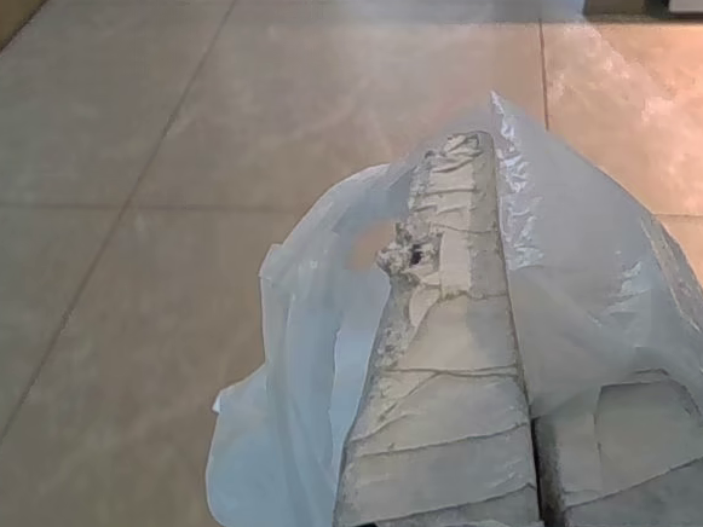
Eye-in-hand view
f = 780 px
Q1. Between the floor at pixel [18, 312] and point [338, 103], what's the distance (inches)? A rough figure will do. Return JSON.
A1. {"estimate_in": 23}

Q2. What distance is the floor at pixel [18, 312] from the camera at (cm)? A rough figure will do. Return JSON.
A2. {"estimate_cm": 104}

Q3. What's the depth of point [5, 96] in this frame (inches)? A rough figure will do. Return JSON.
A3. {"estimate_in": 56}

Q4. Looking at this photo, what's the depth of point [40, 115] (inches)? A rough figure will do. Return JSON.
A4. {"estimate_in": 54}

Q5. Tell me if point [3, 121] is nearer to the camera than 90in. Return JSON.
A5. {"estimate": true}

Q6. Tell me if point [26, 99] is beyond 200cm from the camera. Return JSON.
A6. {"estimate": false}

